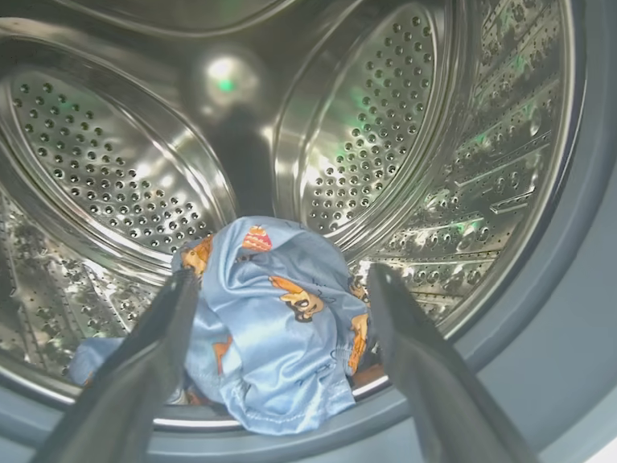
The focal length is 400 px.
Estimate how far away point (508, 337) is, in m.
0.192
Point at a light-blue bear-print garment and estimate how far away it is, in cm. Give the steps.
Position in the image: (281, 334)
Edges: (261, 217), (288, 433)
Apparent span = sqrt((288 - 261)^2 + (433 - 217)^2) = 218 px
Real span ≈ 12.8 cm
Depth = focal length * real span / apparent span = 400 * 12.8 / 218 = 23.5 cm
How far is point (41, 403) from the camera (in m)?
0.202
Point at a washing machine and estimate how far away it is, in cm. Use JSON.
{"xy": [80, 75], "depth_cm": 38.7}
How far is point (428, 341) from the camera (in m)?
0.079
